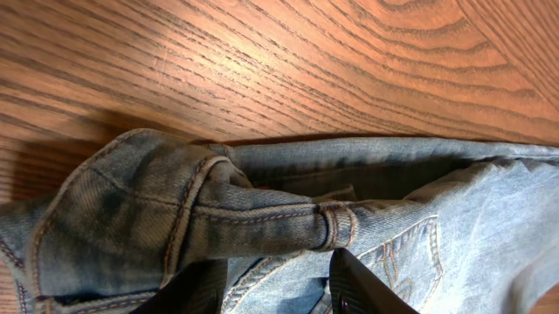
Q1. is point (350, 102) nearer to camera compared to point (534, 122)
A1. Yes

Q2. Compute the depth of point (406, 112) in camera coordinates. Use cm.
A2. 18.4

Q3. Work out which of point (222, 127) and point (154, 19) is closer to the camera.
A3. point (154, 19)

